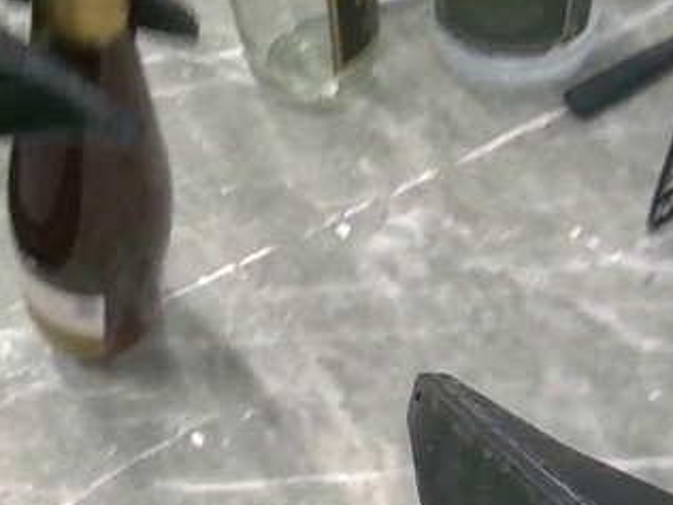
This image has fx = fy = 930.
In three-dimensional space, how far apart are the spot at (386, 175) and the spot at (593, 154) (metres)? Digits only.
0.112

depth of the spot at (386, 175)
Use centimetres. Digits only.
54.4

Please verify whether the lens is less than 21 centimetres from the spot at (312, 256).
No.

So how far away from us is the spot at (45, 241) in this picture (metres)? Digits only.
0.377

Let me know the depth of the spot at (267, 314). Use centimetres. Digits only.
51.0

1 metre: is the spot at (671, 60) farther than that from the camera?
No.

